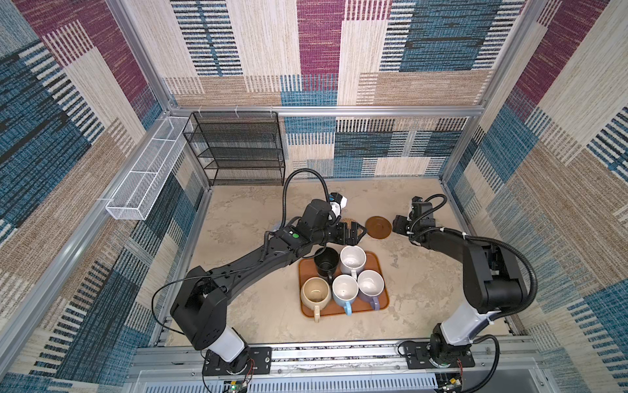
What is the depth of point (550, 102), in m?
0.692
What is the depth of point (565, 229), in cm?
66.2
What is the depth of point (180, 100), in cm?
93.3
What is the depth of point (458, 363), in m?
0.736
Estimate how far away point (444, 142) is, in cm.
111.5
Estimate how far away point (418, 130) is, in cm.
106.9
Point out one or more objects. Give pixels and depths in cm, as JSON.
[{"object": "beige ceramic mug", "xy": [316, 292], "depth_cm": 86.6}, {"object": "white mug purple handle", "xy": [371, 283], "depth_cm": 86.6}, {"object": "brown plastic serving tray", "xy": [331, 285], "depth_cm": 78.8}, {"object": "white mug blue handle", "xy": [345, 287], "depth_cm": 83.3}, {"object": "black wire shelf rack", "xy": [233, 148], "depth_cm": 111.5}]
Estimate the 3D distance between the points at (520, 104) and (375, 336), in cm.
87.2
